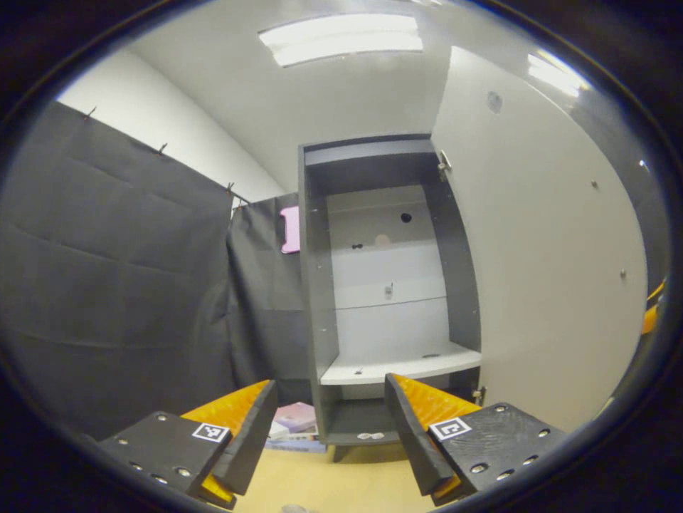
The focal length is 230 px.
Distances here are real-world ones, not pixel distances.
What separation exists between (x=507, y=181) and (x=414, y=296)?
1.679ft

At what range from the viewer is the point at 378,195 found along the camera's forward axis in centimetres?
82.0

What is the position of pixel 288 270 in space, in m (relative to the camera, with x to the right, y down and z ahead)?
(-0.285, 0.085, 1.199)

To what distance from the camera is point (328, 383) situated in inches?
16.16

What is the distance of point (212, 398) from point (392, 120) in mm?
3111

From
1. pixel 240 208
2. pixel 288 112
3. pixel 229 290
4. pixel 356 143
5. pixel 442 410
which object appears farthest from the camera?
pixel 288 112

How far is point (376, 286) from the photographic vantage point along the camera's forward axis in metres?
0.732

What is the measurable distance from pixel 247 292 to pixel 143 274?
0.569 m

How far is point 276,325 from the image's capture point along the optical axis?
1046 millimetres

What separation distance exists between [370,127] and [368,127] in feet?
0.082

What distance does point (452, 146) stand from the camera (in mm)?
433

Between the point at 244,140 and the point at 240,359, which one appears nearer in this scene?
the point at 240,359

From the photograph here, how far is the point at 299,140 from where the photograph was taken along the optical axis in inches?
93.62

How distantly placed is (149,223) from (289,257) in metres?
0.778

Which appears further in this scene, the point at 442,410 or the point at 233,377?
the point at 233,377

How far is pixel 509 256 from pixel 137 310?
3.771ft

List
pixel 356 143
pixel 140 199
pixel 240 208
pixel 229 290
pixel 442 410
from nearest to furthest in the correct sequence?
1. pixel 442 410
2. pixel 356 143
3. pixel 140 199
4. pixel 229 290
5. pixel 240 208

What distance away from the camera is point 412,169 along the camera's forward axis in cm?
65.7

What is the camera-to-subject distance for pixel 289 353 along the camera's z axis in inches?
38.51

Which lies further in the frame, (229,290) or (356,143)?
(229,290)

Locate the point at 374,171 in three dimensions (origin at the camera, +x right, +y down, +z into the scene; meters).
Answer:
(0.107, -0.299, 0.660)

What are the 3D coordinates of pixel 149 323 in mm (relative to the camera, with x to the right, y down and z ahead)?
(-773, 311, 639)

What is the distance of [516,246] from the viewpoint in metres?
0.283
